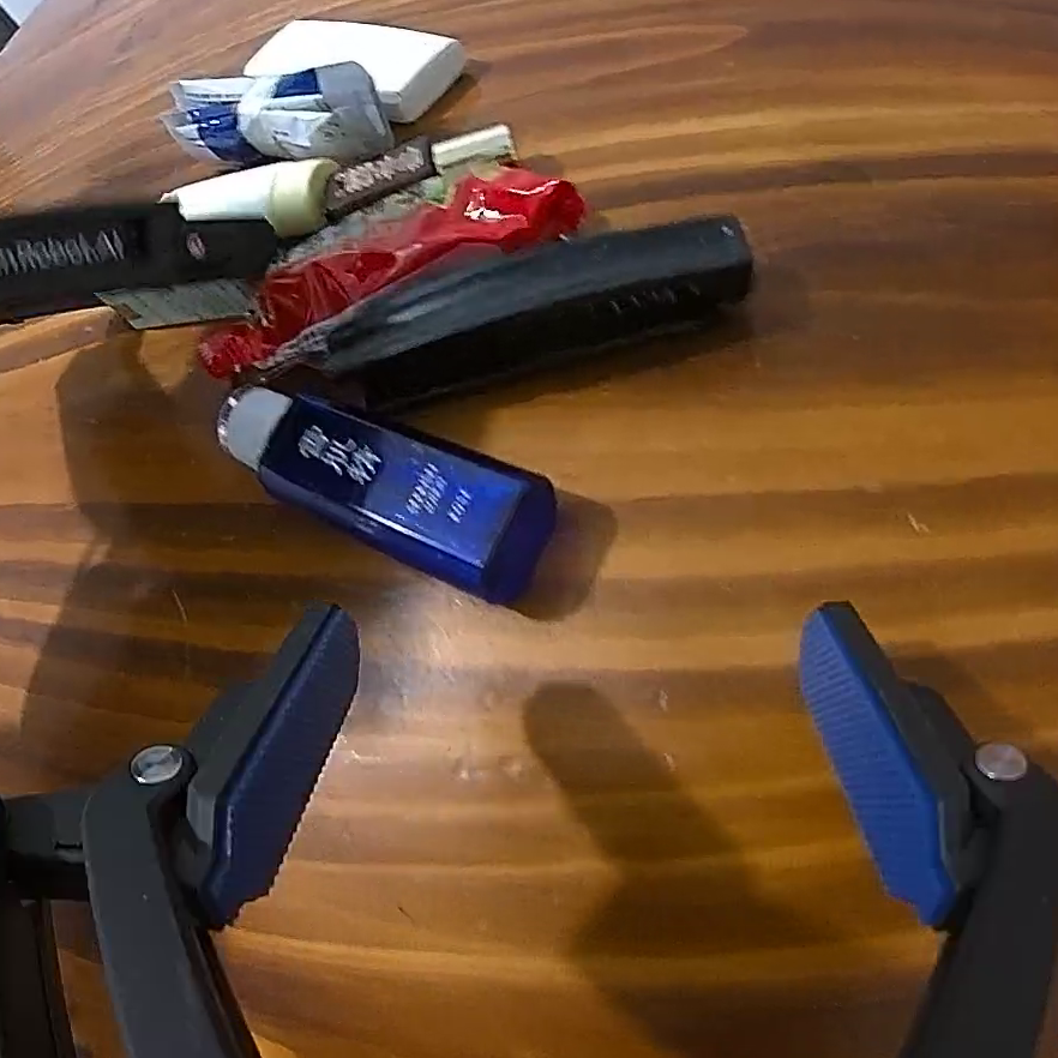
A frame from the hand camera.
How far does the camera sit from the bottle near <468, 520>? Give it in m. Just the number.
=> 0.143
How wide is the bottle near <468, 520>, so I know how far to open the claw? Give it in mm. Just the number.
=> 26
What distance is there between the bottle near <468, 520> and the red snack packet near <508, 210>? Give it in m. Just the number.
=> 0.077
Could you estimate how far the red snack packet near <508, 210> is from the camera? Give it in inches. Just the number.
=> 6.8
